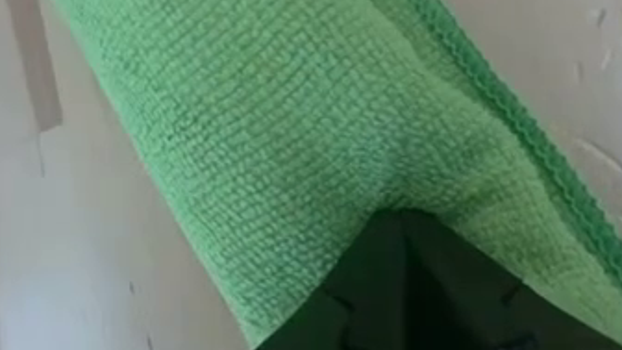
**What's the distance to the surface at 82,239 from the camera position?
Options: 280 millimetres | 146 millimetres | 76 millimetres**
146 millimetres

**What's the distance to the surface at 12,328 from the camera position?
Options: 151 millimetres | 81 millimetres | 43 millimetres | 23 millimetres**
151 millimetres

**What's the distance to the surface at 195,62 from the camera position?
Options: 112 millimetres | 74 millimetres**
112 millimetres

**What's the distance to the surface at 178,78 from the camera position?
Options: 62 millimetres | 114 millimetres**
114 millimetres

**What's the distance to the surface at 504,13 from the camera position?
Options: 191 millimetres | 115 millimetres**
115 millimetres

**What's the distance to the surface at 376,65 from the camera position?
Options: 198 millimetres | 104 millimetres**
104 millimetres

